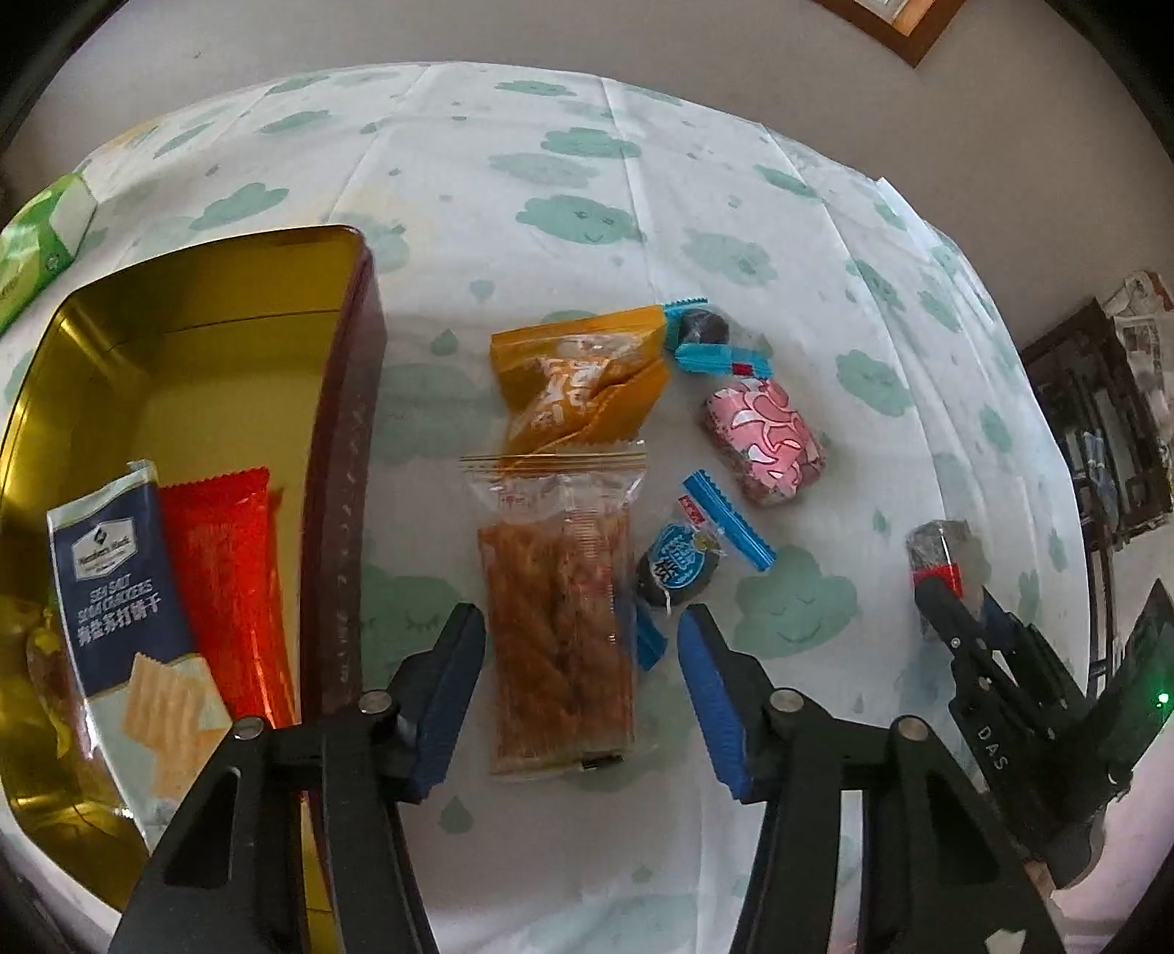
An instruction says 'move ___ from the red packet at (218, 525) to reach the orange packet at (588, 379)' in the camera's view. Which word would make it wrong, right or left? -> left
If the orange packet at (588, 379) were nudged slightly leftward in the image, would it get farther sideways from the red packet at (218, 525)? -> no
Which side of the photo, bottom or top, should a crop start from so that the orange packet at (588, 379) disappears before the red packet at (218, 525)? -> top
